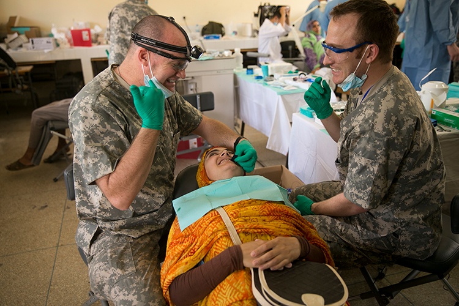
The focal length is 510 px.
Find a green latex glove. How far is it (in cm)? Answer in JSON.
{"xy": [149, 105], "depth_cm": 135.7}
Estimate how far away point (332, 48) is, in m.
1.47
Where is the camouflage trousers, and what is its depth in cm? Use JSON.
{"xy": [346, 231], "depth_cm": 153.0}
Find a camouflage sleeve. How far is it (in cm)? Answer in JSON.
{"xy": [97, 139], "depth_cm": 139.7}
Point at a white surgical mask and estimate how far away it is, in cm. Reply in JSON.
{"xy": [155, 81], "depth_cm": 149.0}
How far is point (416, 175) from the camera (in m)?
1.41
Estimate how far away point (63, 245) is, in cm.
223.0
